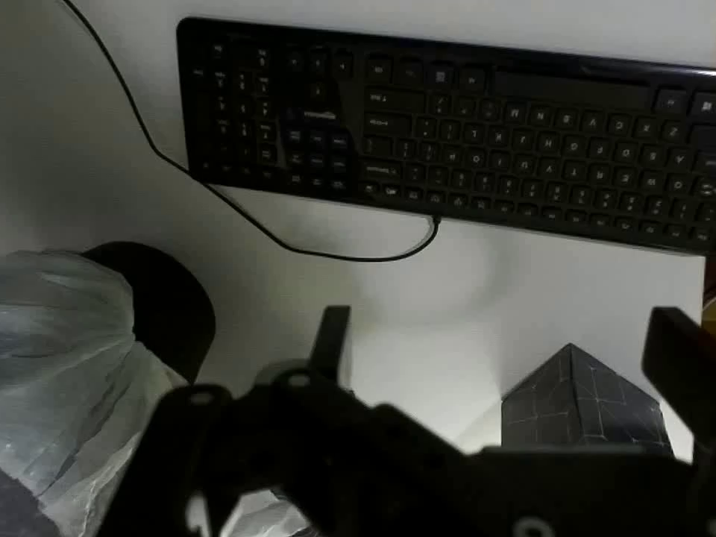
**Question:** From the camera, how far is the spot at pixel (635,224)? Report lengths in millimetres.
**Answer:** 417 mm

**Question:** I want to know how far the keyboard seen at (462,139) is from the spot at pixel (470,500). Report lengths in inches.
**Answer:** 15.2 in

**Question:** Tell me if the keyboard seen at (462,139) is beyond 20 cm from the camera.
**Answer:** yes

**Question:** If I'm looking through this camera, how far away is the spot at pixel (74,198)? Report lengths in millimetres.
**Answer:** 588 mm

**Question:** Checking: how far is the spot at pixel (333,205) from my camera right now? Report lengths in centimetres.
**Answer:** 50.8 cm

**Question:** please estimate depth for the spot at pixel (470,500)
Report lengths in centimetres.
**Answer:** 7.3 cm

